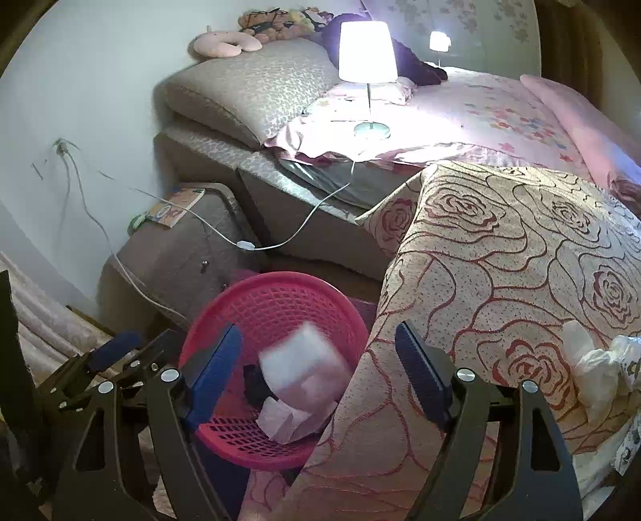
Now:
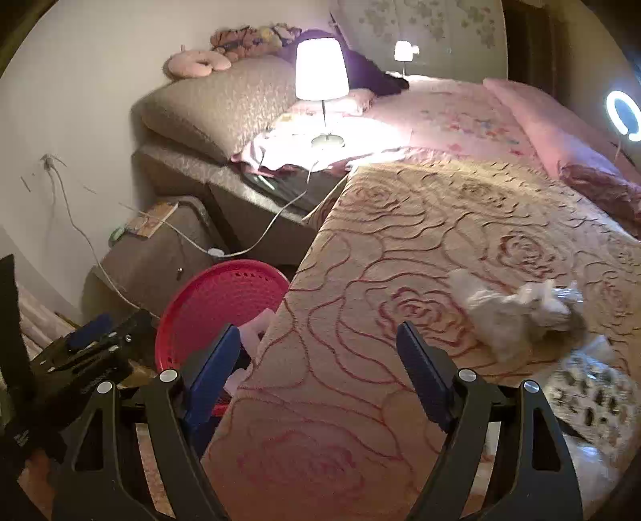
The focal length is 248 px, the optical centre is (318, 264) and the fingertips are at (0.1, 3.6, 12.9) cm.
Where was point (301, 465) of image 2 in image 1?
out of view
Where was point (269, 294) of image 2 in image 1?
[322, 314]
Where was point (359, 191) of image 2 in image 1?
[450, 199]
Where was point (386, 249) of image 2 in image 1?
[495, 285]
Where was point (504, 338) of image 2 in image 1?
[601, 400]
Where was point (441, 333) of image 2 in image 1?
[549, 396]
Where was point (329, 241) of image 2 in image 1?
[427, 270]
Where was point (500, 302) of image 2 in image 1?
[608, 364]
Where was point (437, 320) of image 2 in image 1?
[546, 381]
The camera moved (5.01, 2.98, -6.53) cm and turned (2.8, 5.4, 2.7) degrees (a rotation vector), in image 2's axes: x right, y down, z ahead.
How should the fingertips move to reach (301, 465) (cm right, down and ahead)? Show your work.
In image 1: out of view, so can't triangulate
Depth ~ 11.8 cm
Right of the camera ~ -1.1 cm
Down from the camera ~ 12.7 cm
From the fingertips = (right, down, depth) - fingertips = (-1.1, 12.7, 11.8) - (0.1, 3.6, 12.9) = (-1.2, 9.1, -1.1) cm
Would closing now pinch that exact spot? no
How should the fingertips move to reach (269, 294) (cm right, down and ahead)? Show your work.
In image 1: (322, 314)
Lens distortion: small
With the camera's turn undone = (322, 314) rotated by (-2.8, -5.4, -2.7) degrees = (301, 327)
Shift in y = 327 - 294 = 33 px
Pixels from centre = 327 - 264 = 63 px
Depth = (focal length * move down - pixels from centre * move ahead) / shift = (248 * 2.98 - 63 * (-6.53)) / 33 = (739.04 - (-411.39)) / 33 = 1150.43 / 33 = 34.9 cm
Right of the camera ~ -7.0 cm
Down from the camera ~ 4.4 cm
From the fingertips = (right, down, depth) - fingertips = (-7.0, 4.4, 34.9) - (0.1, 3.6, 12.9) = (-7.1, 0.8, 22.0) cm
Would closing now pinch that exact spot? no
